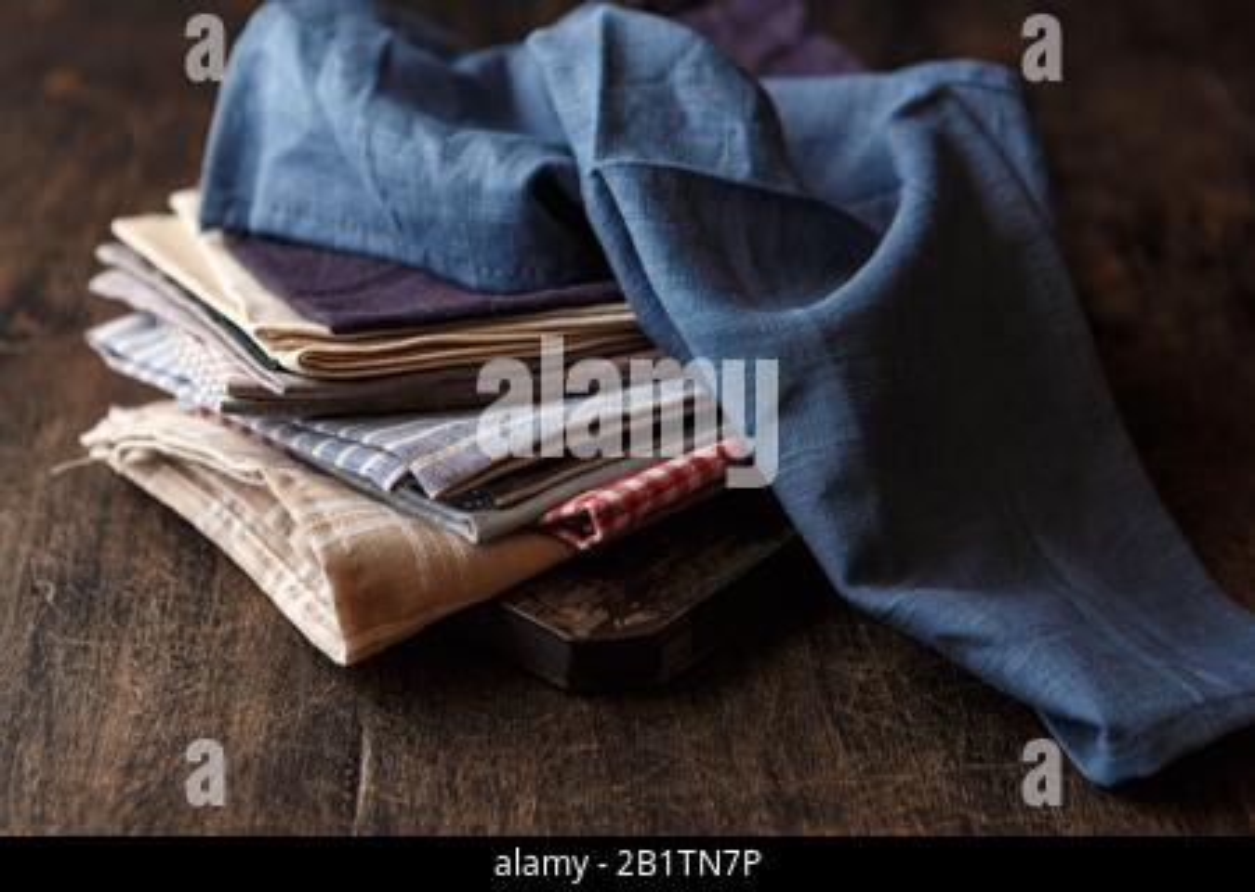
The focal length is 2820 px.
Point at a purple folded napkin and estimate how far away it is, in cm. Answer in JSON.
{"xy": [386, 288], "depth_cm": 107.3}
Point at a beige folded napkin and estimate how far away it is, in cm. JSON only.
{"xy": [355, 349], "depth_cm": 102.0}
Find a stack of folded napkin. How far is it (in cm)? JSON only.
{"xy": [375, 427], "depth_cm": 101.6}
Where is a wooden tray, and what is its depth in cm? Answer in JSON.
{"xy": [645, 597], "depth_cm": 99.3}
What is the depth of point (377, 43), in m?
1.134
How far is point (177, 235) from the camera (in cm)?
114.0
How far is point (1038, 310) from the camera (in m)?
1.082
